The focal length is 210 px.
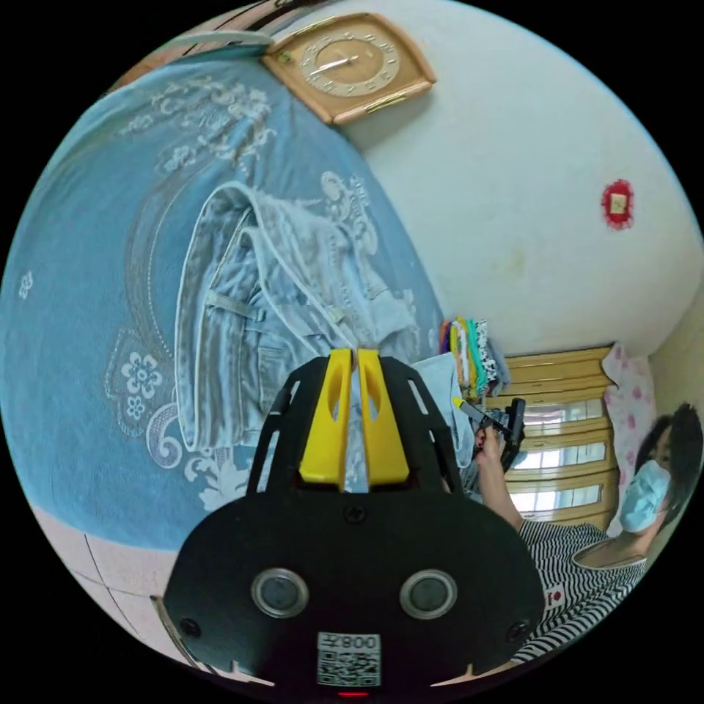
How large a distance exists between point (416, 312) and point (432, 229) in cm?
42.4

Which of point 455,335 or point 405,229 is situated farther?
point 455,335

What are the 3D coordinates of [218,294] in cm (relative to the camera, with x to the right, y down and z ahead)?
(-15.8, -7.2, 20.0)

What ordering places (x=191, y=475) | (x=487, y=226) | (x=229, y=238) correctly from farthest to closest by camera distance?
1. (x=487, y=226)
2. (x=229, y=238)
3. (x=191, y=475)

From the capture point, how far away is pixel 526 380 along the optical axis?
5.433 ft

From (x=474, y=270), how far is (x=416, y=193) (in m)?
0.56

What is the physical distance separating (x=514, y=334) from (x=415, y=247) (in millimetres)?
1250

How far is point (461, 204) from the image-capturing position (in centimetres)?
67.4

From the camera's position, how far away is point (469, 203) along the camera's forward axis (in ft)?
2.16

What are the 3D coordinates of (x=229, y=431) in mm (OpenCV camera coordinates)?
(-146, 86, 203)

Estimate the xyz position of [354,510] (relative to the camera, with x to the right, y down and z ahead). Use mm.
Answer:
(-1, 43, 49)

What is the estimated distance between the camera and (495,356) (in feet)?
4.99

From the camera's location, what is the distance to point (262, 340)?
251mm

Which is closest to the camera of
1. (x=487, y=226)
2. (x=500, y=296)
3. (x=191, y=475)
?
(x=191, y=475)

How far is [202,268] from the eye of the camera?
0.19m

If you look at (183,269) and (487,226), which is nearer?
(183,269)

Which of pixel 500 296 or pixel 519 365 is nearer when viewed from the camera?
pixel 500 296

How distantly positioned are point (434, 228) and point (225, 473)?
111.5 centimetres

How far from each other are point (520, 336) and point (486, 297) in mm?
695

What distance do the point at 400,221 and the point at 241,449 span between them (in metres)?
0.98

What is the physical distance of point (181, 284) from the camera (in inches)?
6.69

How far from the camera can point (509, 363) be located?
1820mm

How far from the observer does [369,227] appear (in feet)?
1.83
